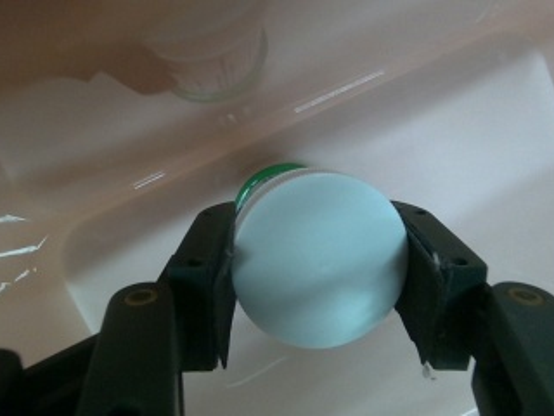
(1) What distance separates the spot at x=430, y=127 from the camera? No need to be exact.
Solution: About 6 in
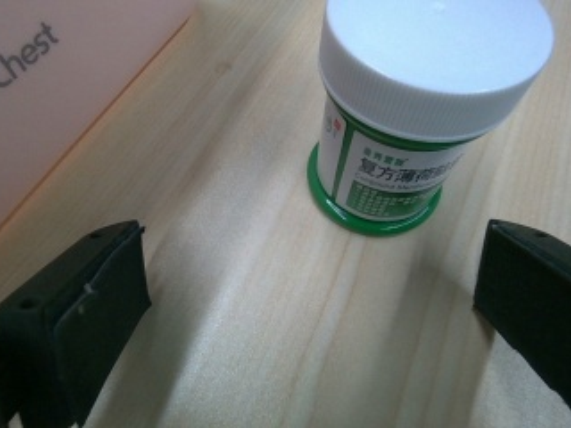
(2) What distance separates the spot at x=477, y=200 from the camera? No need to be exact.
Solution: About 5 in
